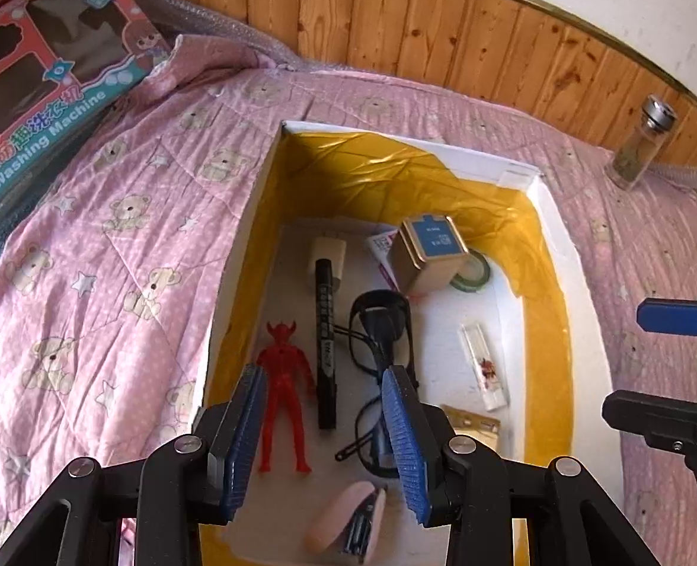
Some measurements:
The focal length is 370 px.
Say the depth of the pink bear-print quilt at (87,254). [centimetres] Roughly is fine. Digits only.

31

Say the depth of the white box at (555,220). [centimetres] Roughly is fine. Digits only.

25

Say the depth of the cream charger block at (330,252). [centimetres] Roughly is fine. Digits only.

32

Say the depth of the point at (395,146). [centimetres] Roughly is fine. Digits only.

27

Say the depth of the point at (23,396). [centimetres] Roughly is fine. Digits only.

21

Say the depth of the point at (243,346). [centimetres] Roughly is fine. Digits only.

24

